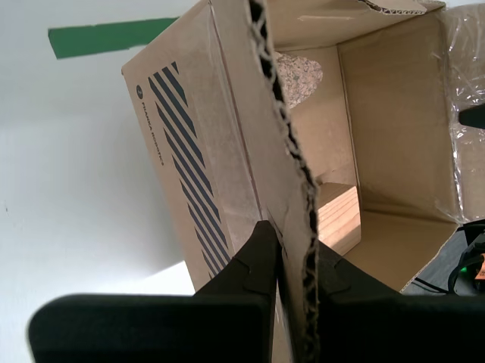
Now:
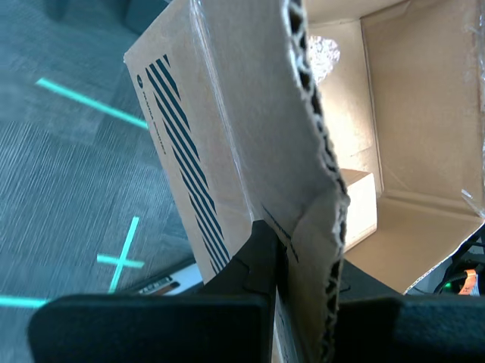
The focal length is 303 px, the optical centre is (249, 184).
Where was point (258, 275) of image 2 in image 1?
on the gripper
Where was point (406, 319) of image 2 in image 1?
on the gripper
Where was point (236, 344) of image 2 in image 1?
on the gripper
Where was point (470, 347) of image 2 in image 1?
on the gripper
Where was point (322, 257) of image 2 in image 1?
on the gripper
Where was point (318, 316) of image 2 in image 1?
on the gripper
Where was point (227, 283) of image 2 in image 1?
on the gripper
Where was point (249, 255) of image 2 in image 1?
on the gripper
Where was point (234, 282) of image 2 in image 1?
on the gripper
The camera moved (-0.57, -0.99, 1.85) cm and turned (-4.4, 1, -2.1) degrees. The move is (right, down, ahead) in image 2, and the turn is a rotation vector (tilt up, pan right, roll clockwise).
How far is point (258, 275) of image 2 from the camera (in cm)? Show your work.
Match in image 1: it moves with the camera, so can't triangulate
Depth by eye ≈ 6.5 cm
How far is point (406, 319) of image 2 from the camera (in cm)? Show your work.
Match in image 1: it moves with the camera, so can't triangulate
Depth by eye ≈ 3.6 cm
